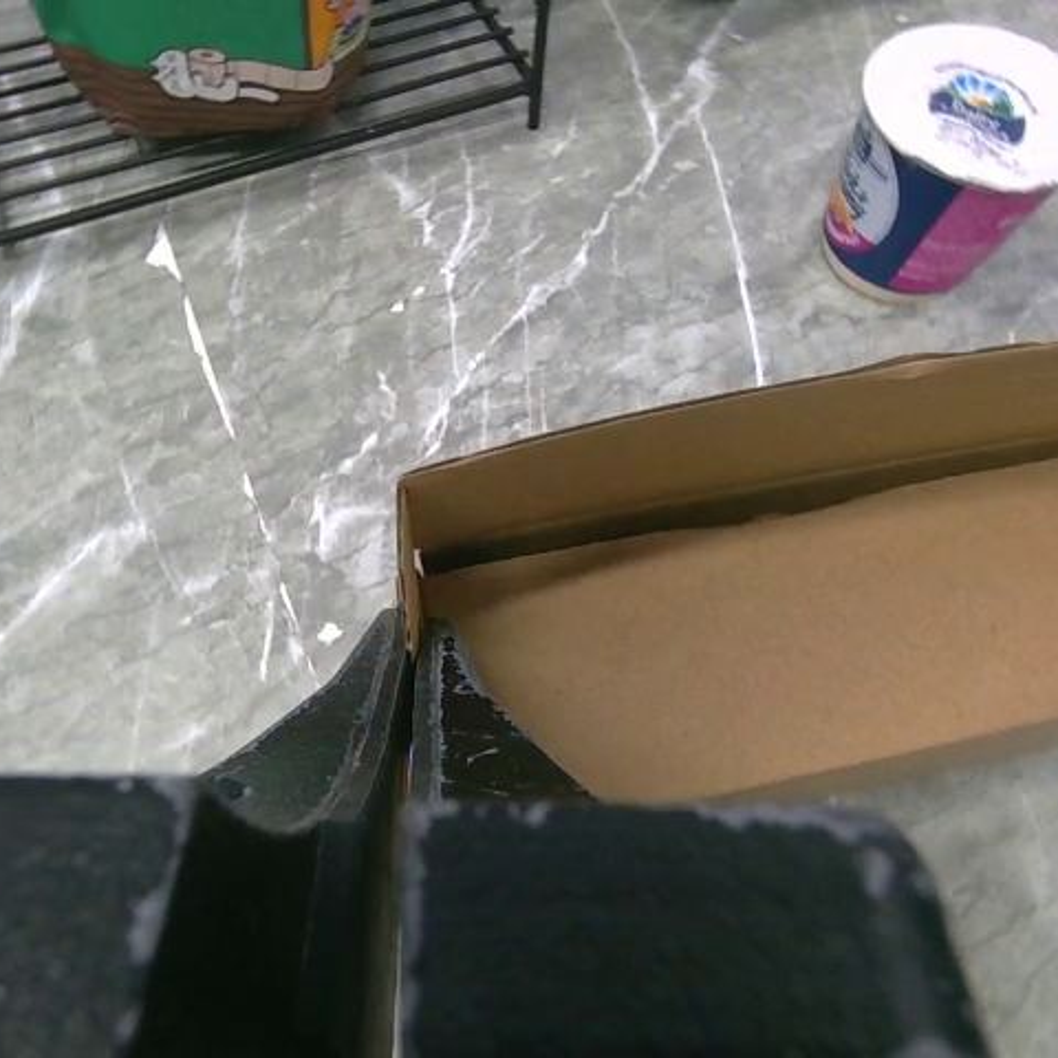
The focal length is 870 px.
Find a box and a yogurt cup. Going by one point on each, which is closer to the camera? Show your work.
Box: at (803, 589), depth: about 16.6 cm
Yogurt cup: at (979, 122), depth: about 26.2 cm
Comparison: 16.6 < 26.2
Closer to the camera: box
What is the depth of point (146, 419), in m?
0.285
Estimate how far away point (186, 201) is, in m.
0.326
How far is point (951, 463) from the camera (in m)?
0.171
